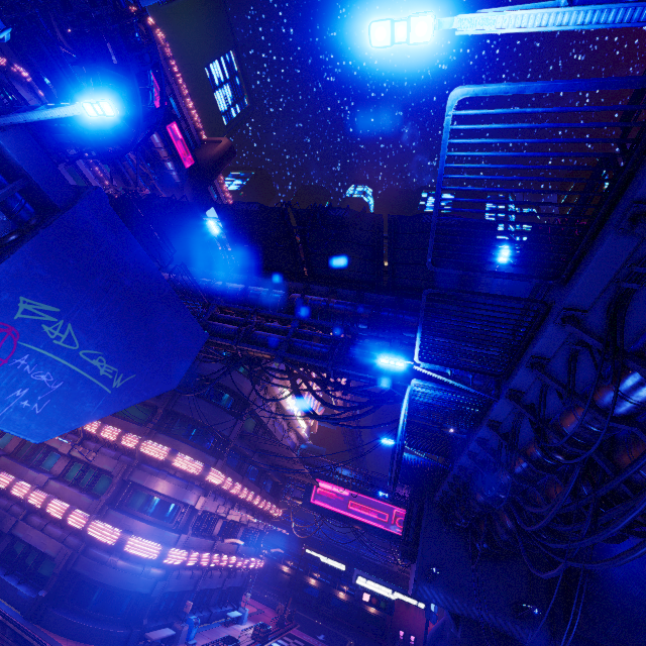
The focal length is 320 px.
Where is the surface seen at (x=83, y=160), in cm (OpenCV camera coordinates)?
(-3004, -2030, 4047)

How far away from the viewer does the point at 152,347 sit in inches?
467

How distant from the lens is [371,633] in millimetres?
48469

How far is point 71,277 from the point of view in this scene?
883 cm

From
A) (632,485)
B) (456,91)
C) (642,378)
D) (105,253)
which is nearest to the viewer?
(456,91)

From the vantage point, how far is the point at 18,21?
1680 centimetres

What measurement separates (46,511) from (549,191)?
27752 mm

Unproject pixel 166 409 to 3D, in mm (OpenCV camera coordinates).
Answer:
(-10979, 6037, 22594)

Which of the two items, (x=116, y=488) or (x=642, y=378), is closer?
(x=642, y=378)

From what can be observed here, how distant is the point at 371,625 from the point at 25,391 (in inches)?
2458

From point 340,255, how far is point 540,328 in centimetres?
1072

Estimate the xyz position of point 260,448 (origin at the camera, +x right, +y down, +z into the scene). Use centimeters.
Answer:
(-536, 1086, 2791)

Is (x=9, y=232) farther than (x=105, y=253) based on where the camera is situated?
No

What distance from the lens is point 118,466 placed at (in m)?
20.5

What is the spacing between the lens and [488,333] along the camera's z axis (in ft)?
46.9

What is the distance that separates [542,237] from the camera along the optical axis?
38.6 ft

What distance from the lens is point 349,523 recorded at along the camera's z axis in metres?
38.0

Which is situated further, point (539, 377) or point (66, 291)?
point (66, 291)

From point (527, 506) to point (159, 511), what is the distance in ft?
66.8

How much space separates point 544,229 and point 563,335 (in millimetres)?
7486

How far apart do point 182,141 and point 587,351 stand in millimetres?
54400

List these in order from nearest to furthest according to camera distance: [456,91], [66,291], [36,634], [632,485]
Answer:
[456,91] → [632,485] → [66,291] → [36,634]

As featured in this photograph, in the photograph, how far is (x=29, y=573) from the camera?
18047 mm
